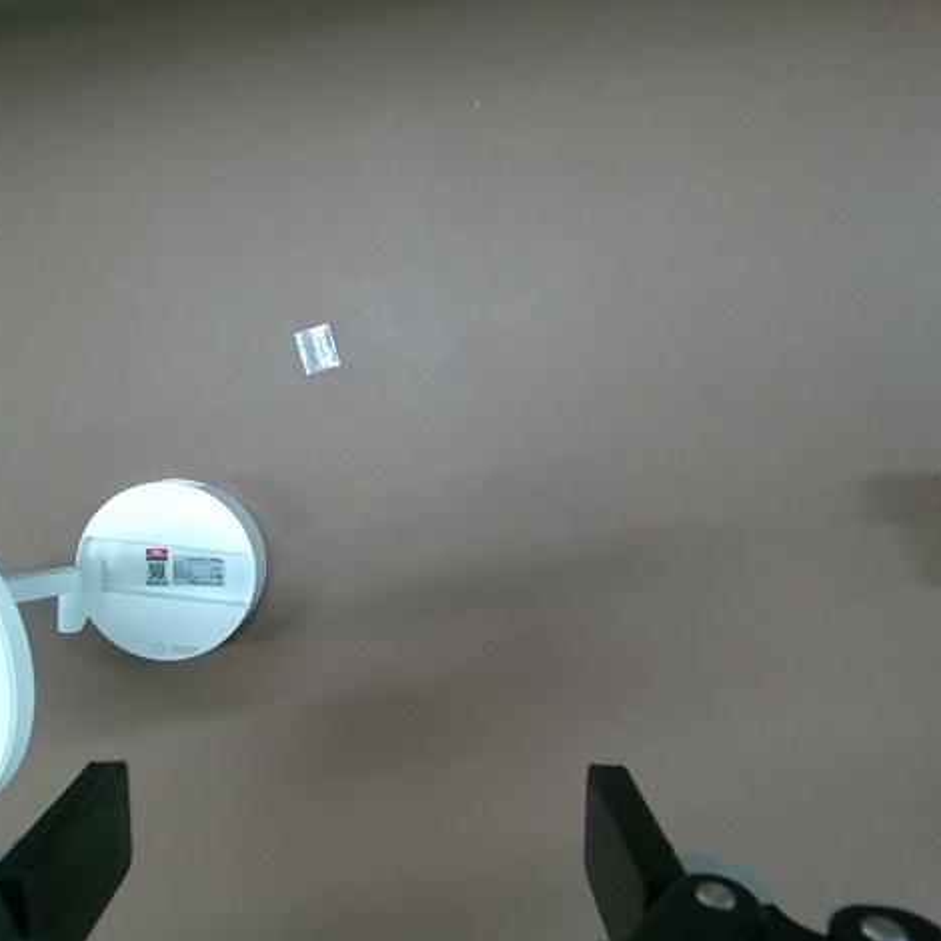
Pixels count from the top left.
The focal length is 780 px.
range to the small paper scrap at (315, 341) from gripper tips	0.40 meters
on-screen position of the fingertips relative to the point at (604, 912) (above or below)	above
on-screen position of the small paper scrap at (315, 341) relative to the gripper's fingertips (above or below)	above
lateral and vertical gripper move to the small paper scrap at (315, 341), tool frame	left: 0.05 meters; up: 0.13 meters
